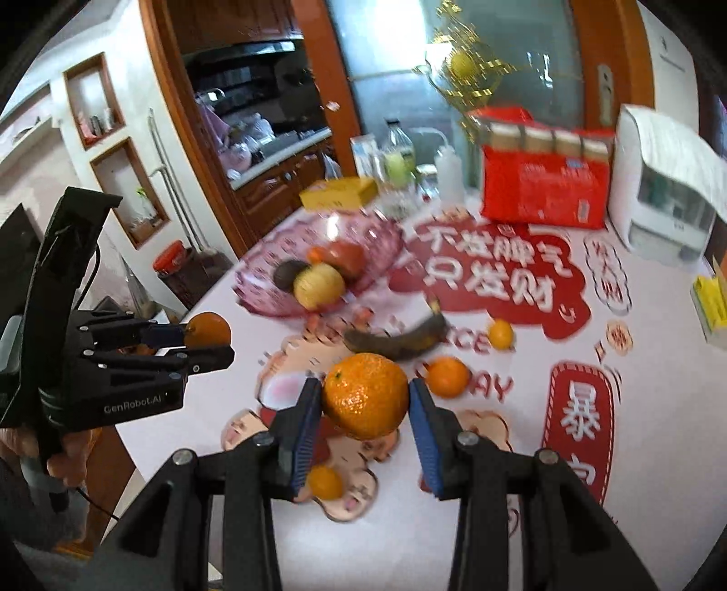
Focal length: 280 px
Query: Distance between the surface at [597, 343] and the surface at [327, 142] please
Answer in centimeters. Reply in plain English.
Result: Between the surface at [597, 343] and the surface at [327, 142], the distance is 206.1cm.
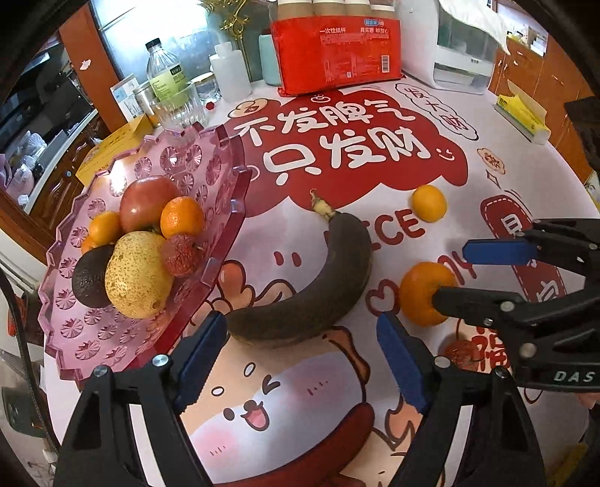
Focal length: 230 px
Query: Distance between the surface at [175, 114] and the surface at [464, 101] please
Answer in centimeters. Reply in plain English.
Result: Between the surface at [175, 114] and the surface at [464, 101], the distance is 57.8cm.
